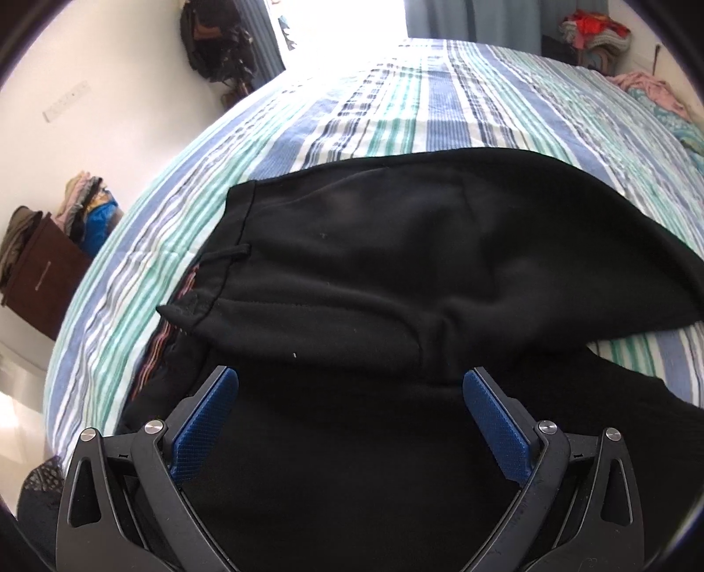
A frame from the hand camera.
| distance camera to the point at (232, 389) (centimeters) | 10 |
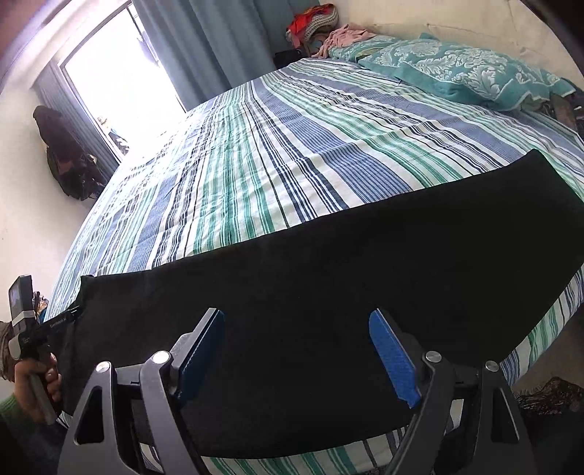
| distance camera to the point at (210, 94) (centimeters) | 177 |
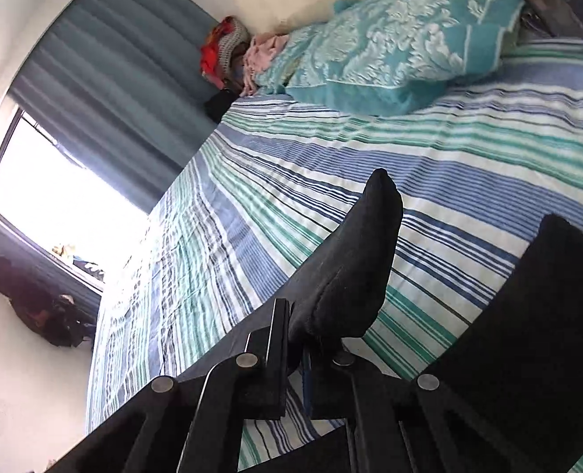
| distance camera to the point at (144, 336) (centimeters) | 59 |
